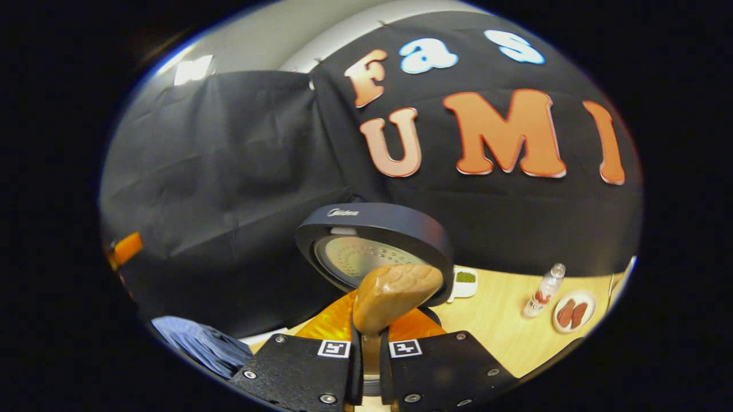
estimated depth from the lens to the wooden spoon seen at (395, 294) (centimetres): 7.5
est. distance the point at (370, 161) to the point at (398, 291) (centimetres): 84.4
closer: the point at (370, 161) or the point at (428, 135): point at (428, 135)
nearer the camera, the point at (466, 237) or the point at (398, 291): point at (398, 291)
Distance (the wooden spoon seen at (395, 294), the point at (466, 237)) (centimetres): 65.2
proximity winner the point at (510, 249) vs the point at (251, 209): point at (510, 249)
